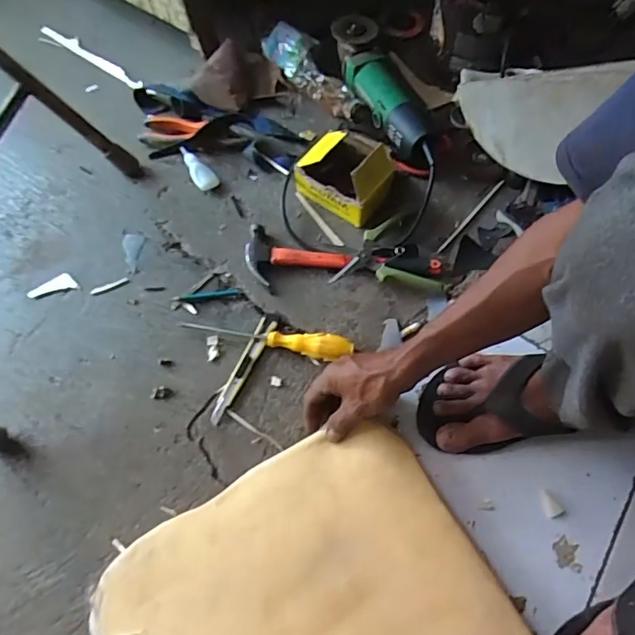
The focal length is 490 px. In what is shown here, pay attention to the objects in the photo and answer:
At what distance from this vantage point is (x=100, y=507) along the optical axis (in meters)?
0.564

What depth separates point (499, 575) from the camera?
0.494 metres

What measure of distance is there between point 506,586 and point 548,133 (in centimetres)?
57.6

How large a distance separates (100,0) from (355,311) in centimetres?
68.9

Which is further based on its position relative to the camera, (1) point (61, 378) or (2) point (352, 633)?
(1) point (61, 378)

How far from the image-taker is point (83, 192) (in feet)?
2.417

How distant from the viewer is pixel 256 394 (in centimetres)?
60.6

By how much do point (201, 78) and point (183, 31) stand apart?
0.081m

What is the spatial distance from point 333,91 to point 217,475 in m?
0.571

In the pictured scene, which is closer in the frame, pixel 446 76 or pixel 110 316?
pixel 110 316

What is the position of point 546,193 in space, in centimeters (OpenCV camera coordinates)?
(32.2, -17.3, 65.8)

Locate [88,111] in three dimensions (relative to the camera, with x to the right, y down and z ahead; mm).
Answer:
(-344, -314, 790)

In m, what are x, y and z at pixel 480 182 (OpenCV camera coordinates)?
(0.250, -0.206, 0.729)

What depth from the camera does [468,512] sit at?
523 mm

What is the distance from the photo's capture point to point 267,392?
0.607 m

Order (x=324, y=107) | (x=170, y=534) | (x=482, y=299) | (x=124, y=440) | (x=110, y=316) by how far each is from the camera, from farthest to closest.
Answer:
(x=324, y=107)
(x=110, y=316)
(x=124, y=440)
(x=170, y=534)
(x=482, y=299)

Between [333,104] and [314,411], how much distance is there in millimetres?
477

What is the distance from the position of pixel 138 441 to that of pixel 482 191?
22.79 inches

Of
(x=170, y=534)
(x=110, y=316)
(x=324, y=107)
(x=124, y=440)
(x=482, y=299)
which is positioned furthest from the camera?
(x=324, y=107)

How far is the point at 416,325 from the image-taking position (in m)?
0.630

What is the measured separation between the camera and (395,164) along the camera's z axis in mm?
741

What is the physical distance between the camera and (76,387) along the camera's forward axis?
0.618m

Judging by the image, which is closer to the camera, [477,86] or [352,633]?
[352,633]
